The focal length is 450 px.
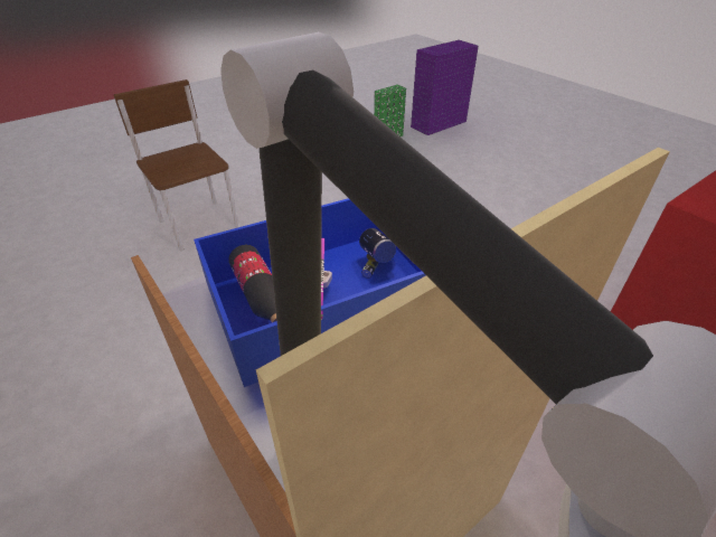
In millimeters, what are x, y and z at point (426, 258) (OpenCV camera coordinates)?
(53, -7, 351)

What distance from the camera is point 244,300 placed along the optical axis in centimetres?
129.4

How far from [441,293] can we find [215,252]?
90.6cm

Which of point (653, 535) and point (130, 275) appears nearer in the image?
point (653, 535)

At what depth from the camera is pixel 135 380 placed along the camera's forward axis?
2.087m

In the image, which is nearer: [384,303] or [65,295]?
[384,303]

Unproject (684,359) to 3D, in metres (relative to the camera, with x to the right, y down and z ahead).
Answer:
(0.199, 0.056, 0.276)

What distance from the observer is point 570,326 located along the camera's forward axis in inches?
11.57

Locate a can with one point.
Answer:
(377, 245)

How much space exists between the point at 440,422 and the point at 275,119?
574mm

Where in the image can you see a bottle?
(254, 281)

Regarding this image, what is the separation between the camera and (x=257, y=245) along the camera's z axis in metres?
1.333

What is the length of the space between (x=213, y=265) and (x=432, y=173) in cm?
105.4

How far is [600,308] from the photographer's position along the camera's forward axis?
1.003 ft

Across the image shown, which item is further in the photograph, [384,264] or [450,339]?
[384,264]

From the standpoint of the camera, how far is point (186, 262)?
8.956 feet

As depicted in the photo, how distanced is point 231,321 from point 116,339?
137.1 centimetres

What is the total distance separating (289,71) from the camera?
0.429 m

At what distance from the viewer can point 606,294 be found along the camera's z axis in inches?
98.96
